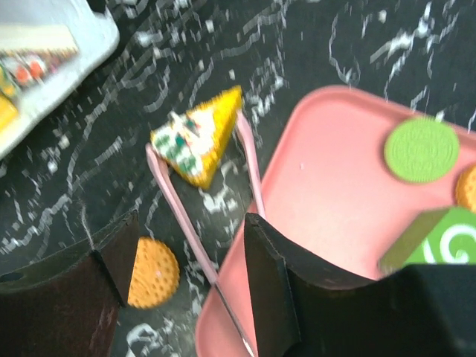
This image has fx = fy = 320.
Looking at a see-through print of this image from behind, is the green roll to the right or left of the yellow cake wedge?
left
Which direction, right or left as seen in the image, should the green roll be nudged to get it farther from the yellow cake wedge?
right
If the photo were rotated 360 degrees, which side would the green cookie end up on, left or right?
right
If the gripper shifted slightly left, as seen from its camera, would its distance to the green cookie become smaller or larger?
larger
